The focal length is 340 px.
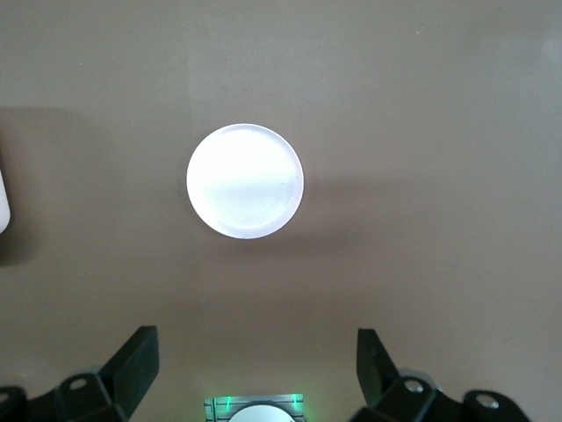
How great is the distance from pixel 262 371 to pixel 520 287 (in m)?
0.508

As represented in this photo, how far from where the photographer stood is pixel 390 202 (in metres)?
0.574

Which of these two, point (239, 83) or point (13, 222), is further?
point (13, 222)

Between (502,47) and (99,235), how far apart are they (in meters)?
0.713

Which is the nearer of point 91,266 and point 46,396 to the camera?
point 46,396

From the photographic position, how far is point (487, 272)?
0.613 metres

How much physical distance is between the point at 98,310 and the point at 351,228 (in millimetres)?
477

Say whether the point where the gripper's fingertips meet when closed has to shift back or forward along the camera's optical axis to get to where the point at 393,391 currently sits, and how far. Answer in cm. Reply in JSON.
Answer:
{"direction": "back", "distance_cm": 6.1}

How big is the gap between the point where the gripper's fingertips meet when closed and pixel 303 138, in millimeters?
421

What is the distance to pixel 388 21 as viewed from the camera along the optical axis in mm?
501

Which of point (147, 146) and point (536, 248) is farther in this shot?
point (536, 248)

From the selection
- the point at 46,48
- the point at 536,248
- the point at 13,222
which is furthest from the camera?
the point at 536,248

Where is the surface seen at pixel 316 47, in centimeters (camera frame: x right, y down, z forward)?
(5.0, -24.7, 50.8)

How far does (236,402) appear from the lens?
2.205 feet

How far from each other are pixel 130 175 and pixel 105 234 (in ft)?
0.373

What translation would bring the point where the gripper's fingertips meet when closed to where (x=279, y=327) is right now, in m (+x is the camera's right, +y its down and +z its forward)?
(0.004, 0.153, 0.466)

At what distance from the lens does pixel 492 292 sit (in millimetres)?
624

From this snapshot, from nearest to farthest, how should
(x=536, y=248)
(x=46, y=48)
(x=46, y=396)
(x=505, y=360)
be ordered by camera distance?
(x=46, y=396)
(x=46, y=48)
(x=536, y=248)
(x=505, y=360)

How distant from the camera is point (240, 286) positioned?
23.86 inches

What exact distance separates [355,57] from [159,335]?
23.04 inches

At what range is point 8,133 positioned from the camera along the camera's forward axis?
52.7 cm

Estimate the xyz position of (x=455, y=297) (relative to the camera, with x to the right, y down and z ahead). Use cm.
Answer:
(31.9, 15.7, 62.5)

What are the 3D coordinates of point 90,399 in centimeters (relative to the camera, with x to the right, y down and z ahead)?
(-5.6, 5.5, 9.9)

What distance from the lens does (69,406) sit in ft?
0.315

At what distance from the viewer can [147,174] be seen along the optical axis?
1.806 feet

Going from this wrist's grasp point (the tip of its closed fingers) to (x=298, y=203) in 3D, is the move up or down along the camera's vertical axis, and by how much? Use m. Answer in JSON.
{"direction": "up", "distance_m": 0.075}

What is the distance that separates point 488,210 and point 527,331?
26.9 centimetres
